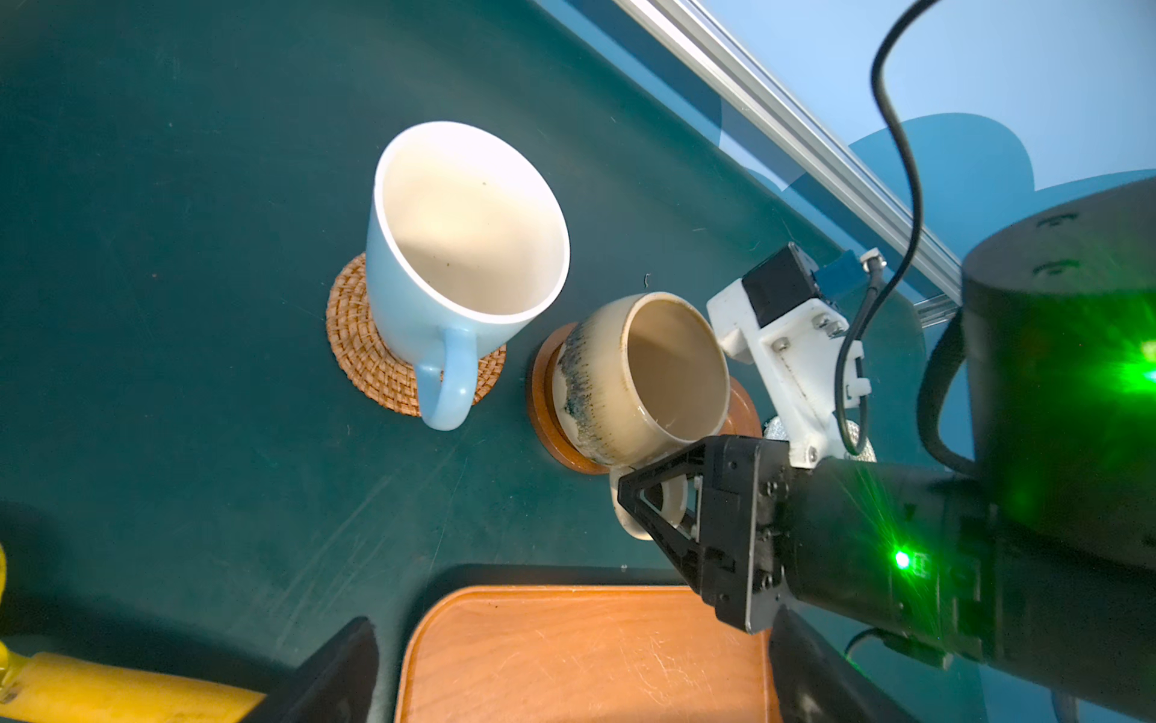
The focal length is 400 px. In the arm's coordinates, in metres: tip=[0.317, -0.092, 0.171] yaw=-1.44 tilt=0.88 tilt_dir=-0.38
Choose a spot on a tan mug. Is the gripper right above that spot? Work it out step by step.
Tan mug: at (599, 400)
Going straight down, the gripper lands at: (418, 568)
Error right in the picture ~ 0.068 m
Error up in the picture ~ 0.080 m
Picture right, in the arm's axes = (cos(yaw), sin(yaw)) = (cos(-1.44), sin(-1.44)) = (0.130, -0.991)
Picture up, in the arm's axes = (-sin(yaw), cos(yaw)) = (0.991, 0.130)
Move = error right * picture right + error up * picture up = 0.068 * (0.130, -0.991) + 0.080 * (0.991, 0.130) = (0.088, -0.057) m
Goal = tip + move = (0.317, -0.092) + (0.088, -0.057) = (0.405, -0.149) m
Distance to move = sqrt(0.088**2 + (-0.057)**2) = 0.105 m
Lined up (within 0.02 m)? 0.105 >= 0.02, so no
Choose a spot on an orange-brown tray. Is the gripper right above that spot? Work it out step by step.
Orange-brown tray: at (582, 657)
Going straight down, the gripper lands at: (418, 568)
Error right in the picture ~ 0.106 m
Error up in the picture ~ -0.055 m
Picture right, in the arm's axes = (cos(yaw), sin(yaw)) = (cos(-1.44), sin(-1.44)) = (0.130, -0.991)
Picture up, in the arm's axes = (-sin(yaw), cos(yaw)) = (0.991, 0.130)
Move = error right * picture right + error up * picture up = 0.106 * (0.130, -0.991) + (-0.055) * (0.991, 0.130) = (-0.041, -0.112) m
Goal = tip + move = (0.317, -0.092) + (-0.041, -0.112) = (0.276, -0.204) m
Distance to move = sqrt((-0.041)**2 + (-0.112)**2) = 0.119 m
Lined up (within 0.02 m)? 0.119 >= 0.02, so no
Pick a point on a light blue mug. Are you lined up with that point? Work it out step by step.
Light blue mug: at (407, 301)
Going straight down, the gripper lands at: (418, 568)
Error right in the picture ~ -0.034 m
Error up in the picture ~ 0.099 m
Picture right, in the arm's axes = (cos(yaw), sin(yaw)) = (cos(-1.44), sin(-1.44)) = (0.130, -0.991)
Picture up, in the arm's axes = (-sin(yaw), cos(yaw)) = (0.991, 0.130)
Move = error right * picture right + error up * picture up = -0.034 * (0.130, -0.991) + 0.099 * (0.991, 0.130) = (0.094, 0.047) m
Goal = tip + move = (0.317, -0.092) + (0.094, 0.047) = (0.411, -0.045) m
Distance to move = sqrt(0.094**2 + 0.047**2) = 0.105 m
Lined up (within 0.02 m)? 0.105 >= 0.02, so no
